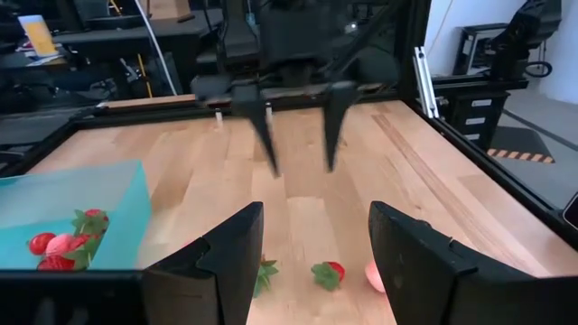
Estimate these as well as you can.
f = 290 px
1. Would you say the small red fruit seen at (39, 242) is left or right of the gripper?
left
2. Which side would I find the pink fruit seen at (59, 244) on relative to my fingers, left or right?
left
3. vertical offset, wrist-cam image, gripper line to the pink fruit seen at (59, 244)
[inches]
5.0 inches down
4. Robot, is the strawberry seen at (328, 271) under 4 inches from your finger tips? Answer yes or no.
no
5. In gripper-forward terms, how far away is the pink fruit seen at (59, 244) from the tips? [inches]
~6.3 inches
6. what's the forward distance to the small red fruit seen at (39, 242) from the fingertips along the gripper's axis
[inches]
~6.8 inches
7. Does the robot need to move its hand up or down, as its camera sees things, to point at the small red fruit seen at (39, 242)?
down
